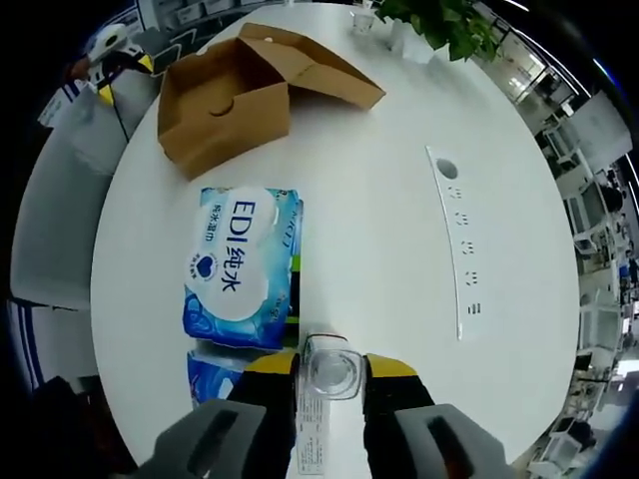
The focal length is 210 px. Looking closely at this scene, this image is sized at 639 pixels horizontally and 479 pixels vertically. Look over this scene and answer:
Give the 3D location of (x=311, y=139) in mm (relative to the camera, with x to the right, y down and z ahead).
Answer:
(-27, -161, 254)

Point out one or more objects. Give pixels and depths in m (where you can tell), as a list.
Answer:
- wipes pack [242, 267]: 0.145 m
- tabletop [398, 199]: 0.249 m
- box [235, 95]

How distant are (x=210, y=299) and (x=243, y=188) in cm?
9.8

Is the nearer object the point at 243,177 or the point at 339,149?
the point at 243,177

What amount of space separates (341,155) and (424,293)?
203mm

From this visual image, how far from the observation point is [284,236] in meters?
0.176

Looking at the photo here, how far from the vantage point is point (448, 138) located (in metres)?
0.293

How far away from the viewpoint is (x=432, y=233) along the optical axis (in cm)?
24.6

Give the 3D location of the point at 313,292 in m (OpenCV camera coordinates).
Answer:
(-0.018, 0.036, 0.215)

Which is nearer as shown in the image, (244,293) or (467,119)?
(244,293)

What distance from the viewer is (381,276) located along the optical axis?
22.6cm

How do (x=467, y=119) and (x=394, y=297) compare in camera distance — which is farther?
(x=467, y=119)

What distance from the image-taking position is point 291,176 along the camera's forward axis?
9.40 inches

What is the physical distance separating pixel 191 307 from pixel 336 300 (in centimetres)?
14.1

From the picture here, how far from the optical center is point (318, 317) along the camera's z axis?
0.210 meters

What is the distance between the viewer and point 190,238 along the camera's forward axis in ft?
0.686

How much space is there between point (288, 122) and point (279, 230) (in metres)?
0.161

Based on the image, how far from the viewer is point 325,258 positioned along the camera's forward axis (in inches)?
8.79
